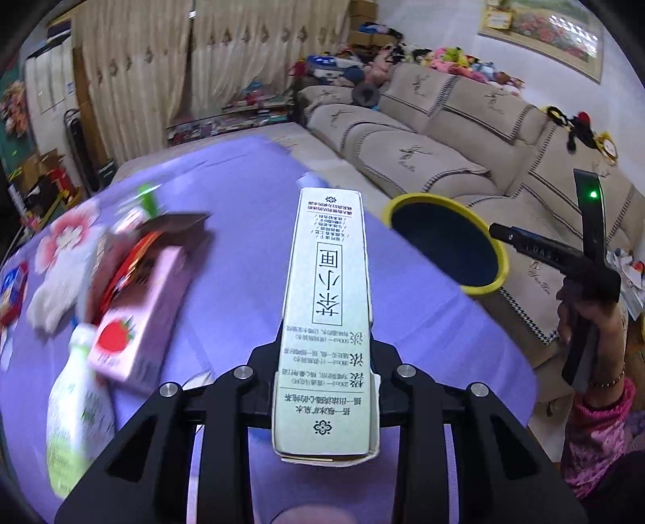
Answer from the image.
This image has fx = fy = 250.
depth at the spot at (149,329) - 144 millimetres
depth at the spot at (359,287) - 95 millimetres
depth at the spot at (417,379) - 72 millimetres
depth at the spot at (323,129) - 1657 millimetres
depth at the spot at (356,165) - 1441 millimetres
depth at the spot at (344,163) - 1547 millimetres
